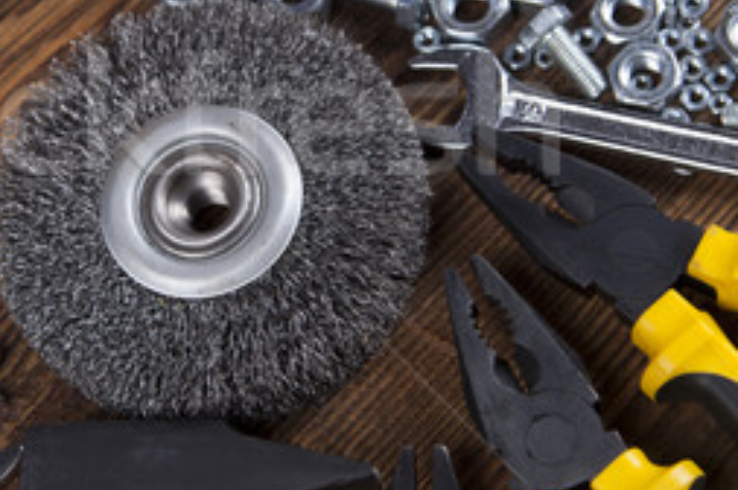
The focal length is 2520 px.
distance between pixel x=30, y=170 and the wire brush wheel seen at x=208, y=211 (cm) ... 4.9
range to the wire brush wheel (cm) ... 66.5
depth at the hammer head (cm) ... 62.3
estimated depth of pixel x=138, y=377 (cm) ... 63.7
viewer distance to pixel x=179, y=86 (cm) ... 64.6
